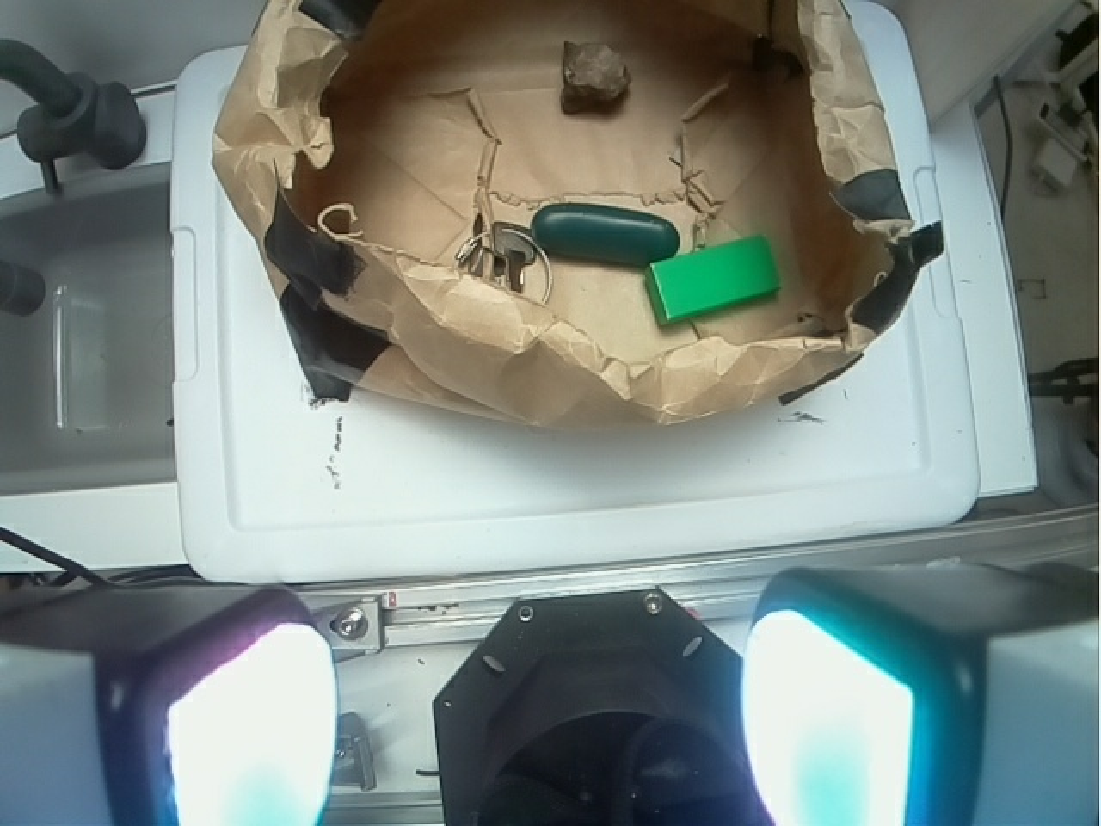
[request] is there a green block here
(yes/no)
[reply] yes
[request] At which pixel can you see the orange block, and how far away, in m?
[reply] There isn't an orange block in this view.
